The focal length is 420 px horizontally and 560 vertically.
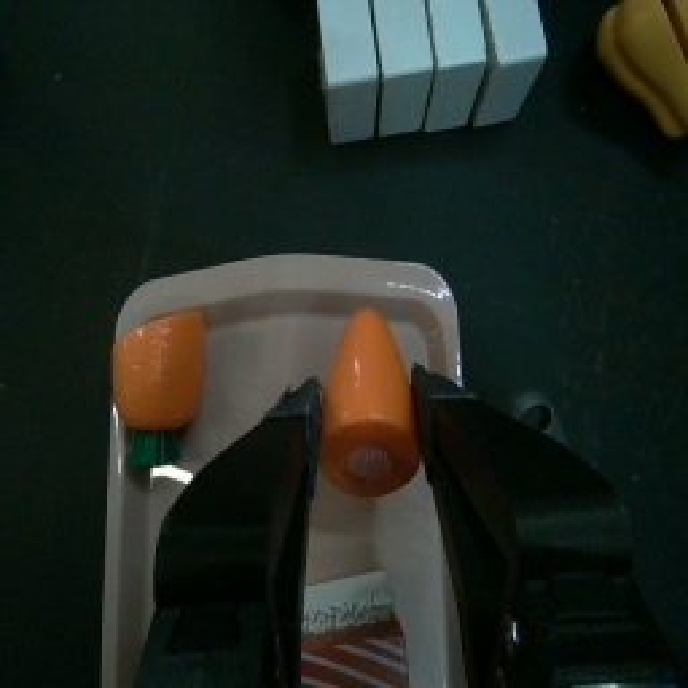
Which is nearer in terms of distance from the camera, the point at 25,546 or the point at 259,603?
the point at 259,603

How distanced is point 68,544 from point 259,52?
0.687 feet

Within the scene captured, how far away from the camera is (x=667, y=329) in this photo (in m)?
0.210

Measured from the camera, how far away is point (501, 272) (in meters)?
0.212

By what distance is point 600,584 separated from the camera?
0.232ft

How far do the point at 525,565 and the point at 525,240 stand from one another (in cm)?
17.0

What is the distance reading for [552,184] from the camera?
0.220 m

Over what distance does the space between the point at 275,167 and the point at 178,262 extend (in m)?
0.061

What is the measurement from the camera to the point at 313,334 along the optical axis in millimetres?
203

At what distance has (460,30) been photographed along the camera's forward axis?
0.186 metres

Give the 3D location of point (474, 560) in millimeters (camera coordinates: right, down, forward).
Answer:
(33, 42, 107)

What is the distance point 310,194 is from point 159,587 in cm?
17.3

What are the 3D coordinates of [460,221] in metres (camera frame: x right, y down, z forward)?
(0.059, -0.046, 0.216)

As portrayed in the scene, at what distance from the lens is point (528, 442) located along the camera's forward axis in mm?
92

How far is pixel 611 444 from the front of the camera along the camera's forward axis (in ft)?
0.656

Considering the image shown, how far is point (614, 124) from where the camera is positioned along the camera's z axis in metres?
0.227

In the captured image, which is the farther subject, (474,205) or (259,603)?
(474,205)

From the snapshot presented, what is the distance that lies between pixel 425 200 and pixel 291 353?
0.298 feet

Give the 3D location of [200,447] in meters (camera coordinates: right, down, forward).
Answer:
(-0.068, 0.037, 0.196)

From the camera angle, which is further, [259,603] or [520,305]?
[520,305]

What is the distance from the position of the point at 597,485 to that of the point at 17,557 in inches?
9.17
